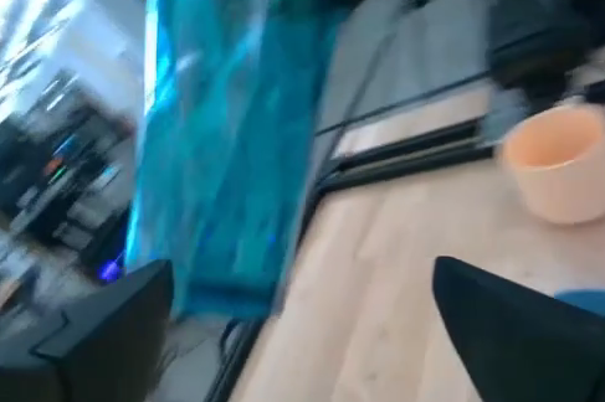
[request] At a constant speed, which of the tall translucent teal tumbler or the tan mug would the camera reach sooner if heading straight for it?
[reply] the tall translucent teal tumbler
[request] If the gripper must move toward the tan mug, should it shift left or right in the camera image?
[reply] right
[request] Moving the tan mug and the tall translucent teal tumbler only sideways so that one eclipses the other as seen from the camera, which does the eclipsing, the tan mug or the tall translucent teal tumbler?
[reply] the tall translucent teal tumbler
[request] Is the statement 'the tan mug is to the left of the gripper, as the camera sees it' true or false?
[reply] false
